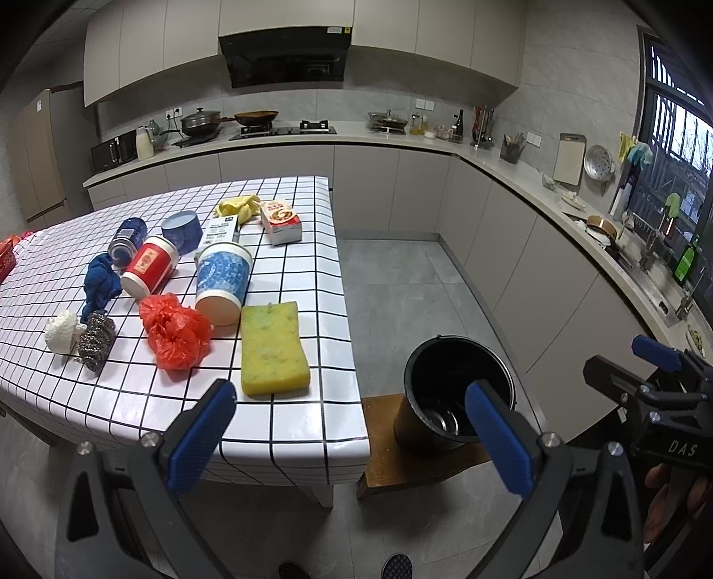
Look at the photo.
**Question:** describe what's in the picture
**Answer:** A wide-angle view past gripper jaws shows assorted cups, crumpled bags, a sponge and other items on a white checked tablecloth, with a black bin beside it and grey cabinets behind.

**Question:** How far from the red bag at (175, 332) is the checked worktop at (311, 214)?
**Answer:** 0.353 m.

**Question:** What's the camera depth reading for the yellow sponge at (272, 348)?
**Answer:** 0.242 m.

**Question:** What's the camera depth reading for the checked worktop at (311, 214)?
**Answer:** 0.497 m.

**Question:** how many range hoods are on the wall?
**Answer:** There is one range hood.

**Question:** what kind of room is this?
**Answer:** a kitchen

